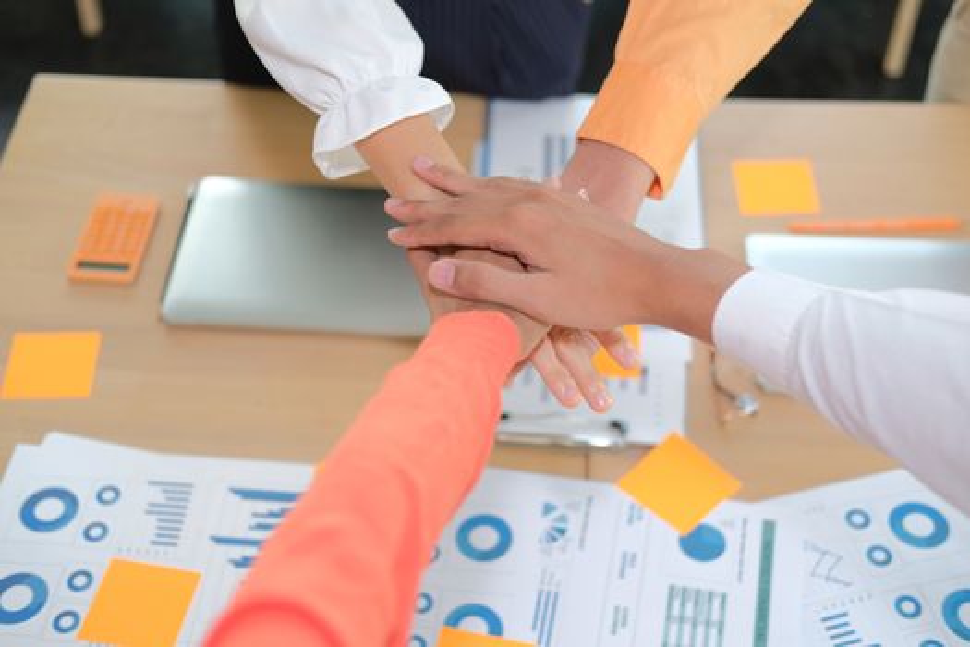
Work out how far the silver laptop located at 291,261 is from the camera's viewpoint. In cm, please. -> 159.0 cm
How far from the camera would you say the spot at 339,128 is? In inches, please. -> 58.0 in
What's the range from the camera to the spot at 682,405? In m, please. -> 1.512 m
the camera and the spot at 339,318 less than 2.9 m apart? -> yes
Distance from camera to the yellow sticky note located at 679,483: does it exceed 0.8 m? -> yes
